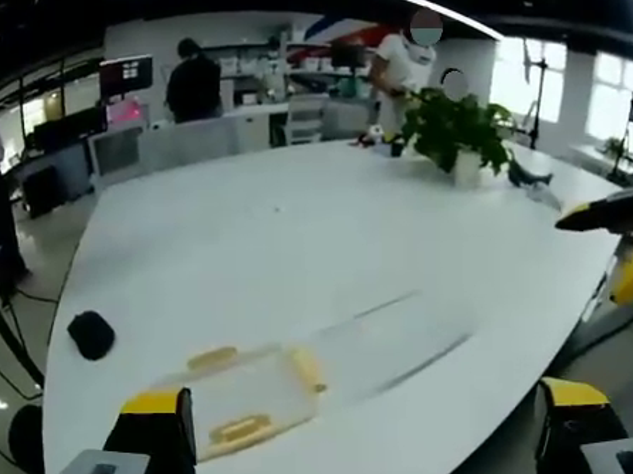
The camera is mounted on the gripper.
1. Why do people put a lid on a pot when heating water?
It keeps the heat and steam in, so the water boils faster.
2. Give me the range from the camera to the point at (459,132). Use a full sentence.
The estimated depth of the point at (459,132) from the camera is 76.6 cm.
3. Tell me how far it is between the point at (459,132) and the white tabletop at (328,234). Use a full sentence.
The segment joining the point at (459,132) and the white tabletop at (328,234) has a length of 52.2 cm.
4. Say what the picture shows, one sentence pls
A wide-angle view over a big white table with a clear plastic item and a small black object on it, a leafy plant toward the far end, and people in the background.
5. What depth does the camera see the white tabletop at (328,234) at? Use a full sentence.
In camera coordinates, the white tabletop at (328,234) has a depth of 58.0 cm.
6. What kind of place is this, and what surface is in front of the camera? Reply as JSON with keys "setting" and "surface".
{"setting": "office or lab-like room", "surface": "white tabletop"}
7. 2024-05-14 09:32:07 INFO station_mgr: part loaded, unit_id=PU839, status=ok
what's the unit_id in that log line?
PU839
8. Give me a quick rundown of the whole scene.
Black and yellow gripper parts show at the lower edge, over a white table holding a clear item with yellowish parts and a small dark object. A leafy plant in a white pot is toward the far end. Behind it are people, chairs, shelves and bright windows.
